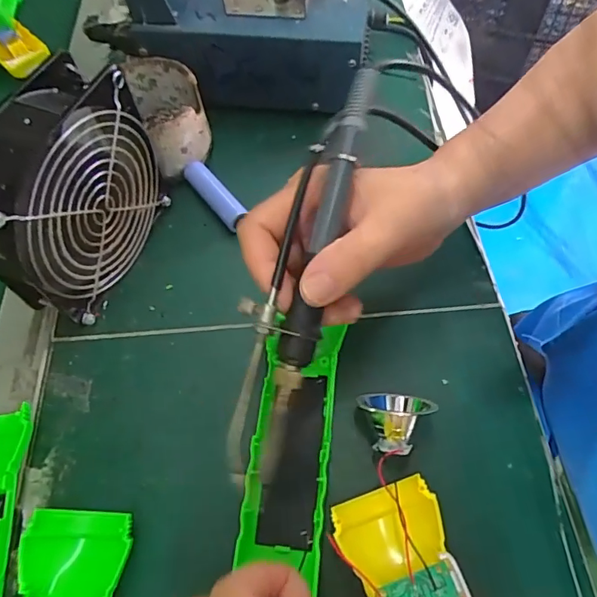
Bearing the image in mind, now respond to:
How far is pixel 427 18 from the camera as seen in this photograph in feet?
3.589

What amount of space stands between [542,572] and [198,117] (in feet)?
1.172

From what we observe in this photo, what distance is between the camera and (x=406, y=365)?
0.967 feet

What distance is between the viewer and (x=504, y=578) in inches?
9.70

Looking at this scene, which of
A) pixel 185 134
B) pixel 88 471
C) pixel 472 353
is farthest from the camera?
pixel 185 134

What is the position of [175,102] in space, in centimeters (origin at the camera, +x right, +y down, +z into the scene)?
(-10.2, -16.2, 38.9)

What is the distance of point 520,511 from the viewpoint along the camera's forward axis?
0.257 m

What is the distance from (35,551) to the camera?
0.230 meters

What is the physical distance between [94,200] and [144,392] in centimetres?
11.9

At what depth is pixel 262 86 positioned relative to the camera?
1.244 ft

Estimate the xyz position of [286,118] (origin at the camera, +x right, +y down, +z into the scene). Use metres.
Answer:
(-0.010, -0.153, 0.401)

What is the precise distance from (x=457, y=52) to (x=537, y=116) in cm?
111.3

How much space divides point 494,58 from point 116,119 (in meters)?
1.314

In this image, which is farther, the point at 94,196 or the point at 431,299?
the point at 431,299

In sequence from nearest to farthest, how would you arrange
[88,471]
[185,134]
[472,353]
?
[88,471] < [472,353] < [185,134]

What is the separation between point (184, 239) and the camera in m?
0.344

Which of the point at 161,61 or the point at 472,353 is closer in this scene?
the point at 472,353

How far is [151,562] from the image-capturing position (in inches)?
9.43

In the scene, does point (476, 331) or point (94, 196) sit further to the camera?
point (476, 331)

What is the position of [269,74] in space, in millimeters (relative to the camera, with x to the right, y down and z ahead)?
(-23, -176, 370)

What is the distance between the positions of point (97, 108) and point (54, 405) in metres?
0.176

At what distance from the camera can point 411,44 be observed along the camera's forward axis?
44.6 cm

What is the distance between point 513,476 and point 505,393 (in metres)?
0.047
